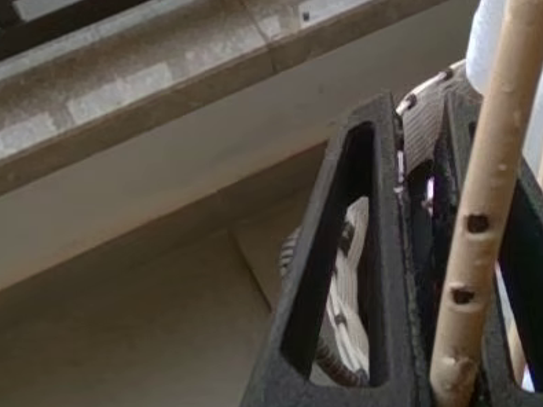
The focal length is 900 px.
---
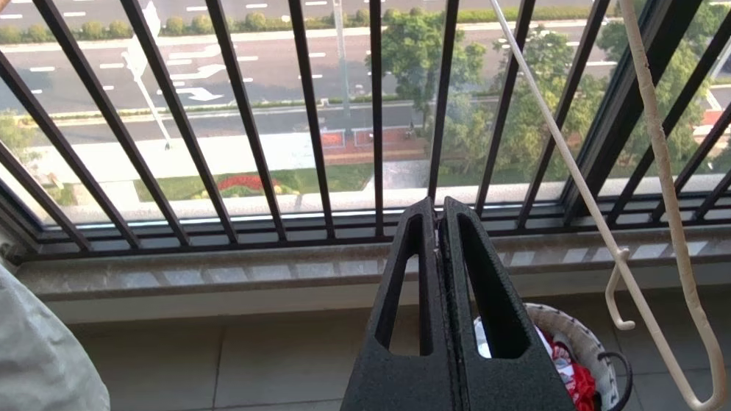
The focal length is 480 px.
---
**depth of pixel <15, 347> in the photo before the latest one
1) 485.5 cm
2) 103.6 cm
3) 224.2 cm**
2

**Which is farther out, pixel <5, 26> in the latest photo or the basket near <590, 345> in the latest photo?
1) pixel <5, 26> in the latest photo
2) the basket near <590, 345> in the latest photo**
2

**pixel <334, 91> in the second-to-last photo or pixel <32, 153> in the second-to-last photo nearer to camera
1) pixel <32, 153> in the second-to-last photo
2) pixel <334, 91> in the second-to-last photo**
1

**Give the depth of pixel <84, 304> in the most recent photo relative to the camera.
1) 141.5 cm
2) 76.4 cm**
1

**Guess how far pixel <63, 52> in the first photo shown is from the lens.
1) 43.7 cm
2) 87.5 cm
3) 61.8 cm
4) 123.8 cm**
2

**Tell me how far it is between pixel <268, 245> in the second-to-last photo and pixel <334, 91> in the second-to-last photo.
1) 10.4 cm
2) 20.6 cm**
2

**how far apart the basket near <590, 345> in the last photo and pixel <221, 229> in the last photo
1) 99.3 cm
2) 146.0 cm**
1

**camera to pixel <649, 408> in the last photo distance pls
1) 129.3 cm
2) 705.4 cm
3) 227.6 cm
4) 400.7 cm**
1

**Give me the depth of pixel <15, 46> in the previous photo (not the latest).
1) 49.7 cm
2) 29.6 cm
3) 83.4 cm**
3

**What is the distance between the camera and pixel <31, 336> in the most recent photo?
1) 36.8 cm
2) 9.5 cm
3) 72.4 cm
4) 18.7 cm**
3

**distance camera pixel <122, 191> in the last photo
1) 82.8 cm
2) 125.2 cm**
2

